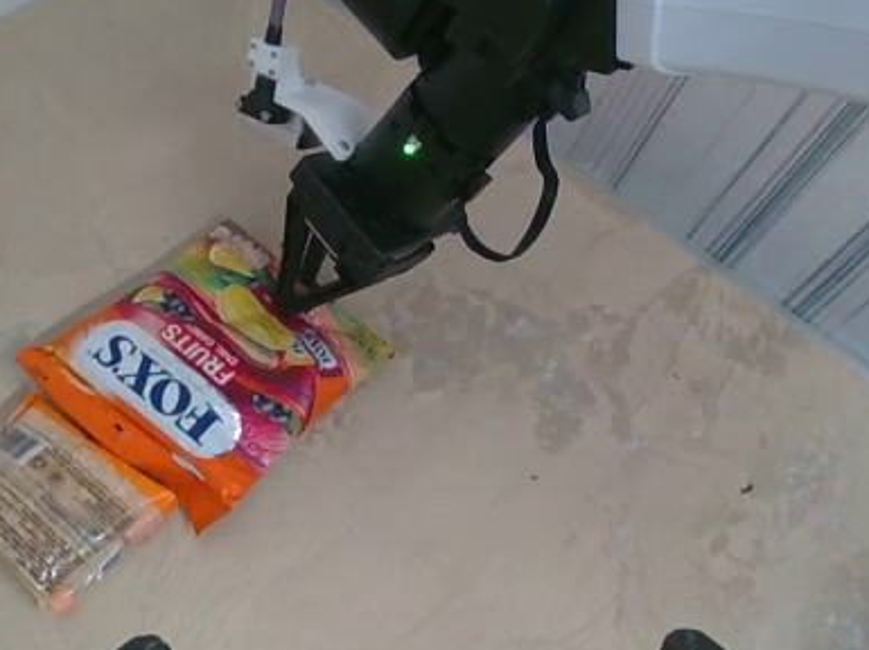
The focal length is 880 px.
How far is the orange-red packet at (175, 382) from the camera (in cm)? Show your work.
Real span ~ 12.8 cm
Opposite edges: (108, 447), (272, 289)
Apparent span = sqrt((272 - 108)**2 + (447 - 289)**2) = 228 px
Depth = focal length * real span / apparent span = 880 * 12.8 / 228 = 49.4 cm
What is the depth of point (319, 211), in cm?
43.3
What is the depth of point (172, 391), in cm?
45.6
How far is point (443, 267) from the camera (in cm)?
58.2
